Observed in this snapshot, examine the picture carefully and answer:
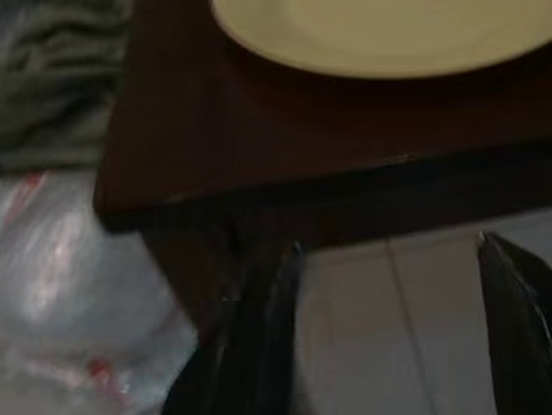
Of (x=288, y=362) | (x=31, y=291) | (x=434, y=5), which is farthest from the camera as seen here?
(x=31, y=291)

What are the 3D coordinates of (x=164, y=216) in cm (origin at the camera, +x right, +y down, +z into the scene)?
(-4.7, 0.3, 25.8)

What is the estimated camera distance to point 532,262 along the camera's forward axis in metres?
0.092

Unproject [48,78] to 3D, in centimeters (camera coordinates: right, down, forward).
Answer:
(-31.5, -18.1, 86.0)

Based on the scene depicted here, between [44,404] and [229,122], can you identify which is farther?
[44,404]

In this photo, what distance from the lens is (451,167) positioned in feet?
0.807

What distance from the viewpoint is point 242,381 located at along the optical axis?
7.6cm

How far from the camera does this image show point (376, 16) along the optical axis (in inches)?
12.35

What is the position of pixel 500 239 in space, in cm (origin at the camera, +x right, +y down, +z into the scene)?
(4.0, 0.6, 10.1)

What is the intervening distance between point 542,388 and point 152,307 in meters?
0.858

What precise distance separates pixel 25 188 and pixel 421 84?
80.8 cm

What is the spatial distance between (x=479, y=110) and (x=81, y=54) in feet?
2.486

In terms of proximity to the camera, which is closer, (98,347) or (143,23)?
(143,23)

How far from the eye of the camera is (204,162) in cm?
26.3

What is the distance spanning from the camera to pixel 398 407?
2.857ft

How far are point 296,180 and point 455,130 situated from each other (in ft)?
0.233

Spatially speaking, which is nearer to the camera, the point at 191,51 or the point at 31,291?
the point at 191,51

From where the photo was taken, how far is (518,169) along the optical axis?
0.250 metres

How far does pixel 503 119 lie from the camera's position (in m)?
0.243

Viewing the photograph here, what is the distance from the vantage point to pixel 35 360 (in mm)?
927

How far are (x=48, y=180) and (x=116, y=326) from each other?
0.827 feet

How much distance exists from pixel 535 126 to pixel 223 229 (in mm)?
145

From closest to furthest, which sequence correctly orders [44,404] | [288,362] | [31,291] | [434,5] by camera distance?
[288,362]
[434,5]
[31,291]
[44,404]
